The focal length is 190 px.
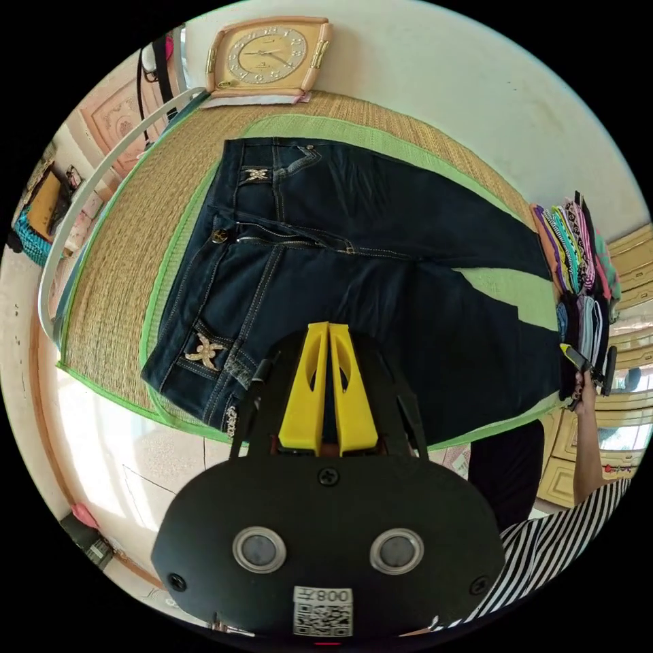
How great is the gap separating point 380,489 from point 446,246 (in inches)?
15.20

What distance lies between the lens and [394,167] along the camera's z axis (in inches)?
12.17

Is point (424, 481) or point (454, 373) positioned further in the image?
point (454, 373)

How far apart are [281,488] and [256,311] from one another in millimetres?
212

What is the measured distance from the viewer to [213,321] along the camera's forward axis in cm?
21.7

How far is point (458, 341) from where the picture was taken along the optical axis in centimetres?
27.3

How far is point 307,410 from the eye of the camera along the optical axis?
0.237 ft

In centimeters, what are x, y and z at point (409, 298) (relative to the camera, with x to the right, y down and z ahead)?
(11.8, -5.1, 26.5)

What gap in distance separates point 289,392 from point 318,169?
0.372 metres

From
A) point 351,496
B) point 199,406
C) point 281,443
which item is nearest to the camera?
point 351,496

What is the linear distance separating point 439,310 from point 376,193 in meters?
0.232

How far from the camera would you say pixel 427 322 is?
10.48 inches

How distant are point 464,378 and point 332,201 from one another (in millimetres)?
357

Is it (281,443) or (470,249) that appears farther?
(470,249)

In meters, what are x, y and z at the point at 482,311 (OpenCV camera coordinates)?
(0.290, -0.041, 0.293)

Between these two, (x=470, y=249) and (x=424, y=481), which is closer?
(x=424, y=481)

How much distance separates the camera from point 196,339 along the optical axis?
20.7 cm

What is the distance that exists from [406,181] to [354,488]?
1.549ft

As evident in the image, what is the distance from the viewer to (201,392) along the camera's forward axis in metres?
0.193

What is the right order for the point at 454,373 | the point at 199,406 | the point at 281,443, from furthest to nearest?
1. the point at 454,373
2. the point at 199,406
3. the point at 281,443

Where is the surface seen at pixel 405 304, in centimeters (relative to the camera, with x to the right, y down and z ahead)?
(11.0, -4.1, 26.2)

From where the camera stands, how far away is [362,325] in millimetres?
246

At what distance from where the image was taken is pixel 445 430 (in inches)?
9.64
